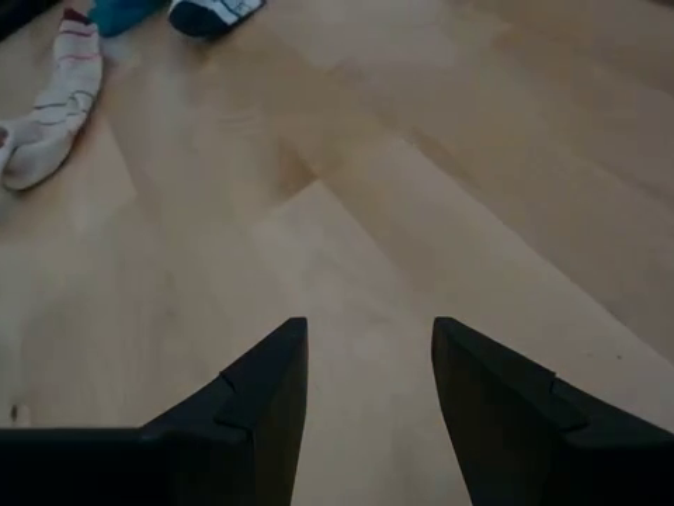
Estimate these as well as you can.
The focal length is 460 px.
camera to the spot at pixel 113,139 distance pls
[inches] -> ~12 inches
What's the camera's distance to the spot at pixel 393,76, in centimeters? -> ~25 centimeters
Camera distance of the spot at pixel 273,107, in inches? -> ~11 inches
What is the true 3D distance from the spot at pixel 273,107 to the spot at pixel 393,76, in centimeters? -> ~7 centimeters
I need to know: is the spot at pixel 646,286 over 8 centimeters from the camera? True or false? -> true
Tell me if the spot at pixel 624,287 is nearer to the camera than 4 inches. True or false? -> false
